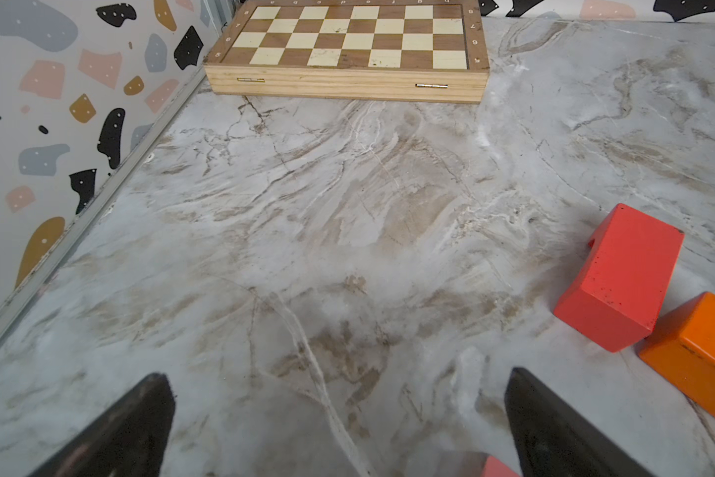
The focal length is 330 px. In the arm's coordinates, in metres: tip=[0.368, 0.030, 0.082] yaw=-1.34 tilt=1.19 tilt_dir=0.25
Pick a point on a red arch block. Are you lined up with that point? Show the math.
Red arch block: at (610, 304)
Spot straight below the gripper: (349, 430)
Error right in the picture ≈ 0.113 m
Error up in the picture ≈ 0.037 m
Picture right, in the arm's axes = (cos(yaw), sin(yaw)) = (cos(-1.34), sin(-1.34)) = (0.229, -0.973)
Picture up, in the arm's axes = (-sin(yaw), cos(yaw)) = (0.973, 0.229)
Move = error right · picture right + error up · picture up = 0.113 · (0.229, -0.973) + 0.037 · (0.973, 0.229) = (0.062, -0.101) m
Target = tip + move = (0.368, 0.030) + (0.062, -0.101) = (0.430, -0.071) m
Distance to move = √(0.062² + (-0.101)²) = 0.119 m
Lined up (within 0.02 m)? 0.119 ≥ 0.02, so no
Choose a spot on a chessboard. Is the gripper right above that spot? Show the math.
Chessboard: at (333, 47)
Spot straight below the gripper: (349, 430)
Error right in the picture ≈ -0.007 m
Error up in the picture ≈ 0.257 m
Picture right, in the arm's axes = (cos(yaw), sin(yaw)) = (cos(-1.34), sin(-1.34)) = (0.229, -0.973)
Picture up, in the arm's axes = (-sin(yaw), cos(yaw)) = (0.973, 0.229)
Move = error right · picture right + error up · picture up = -0.007 · (0.229, -0.973) + 0.257 · (0.973, 0.229) = (0.248, 0.066) m
Target = tip + move = (0.368, 0.030) + (0.248, 0.066) = (0.616, 0.096) m
Distance to move = √(0.248² + 0.066²) = 0.257 m
Lined up (within 0.02 m)? 0.257 ≥ 0.02, so no
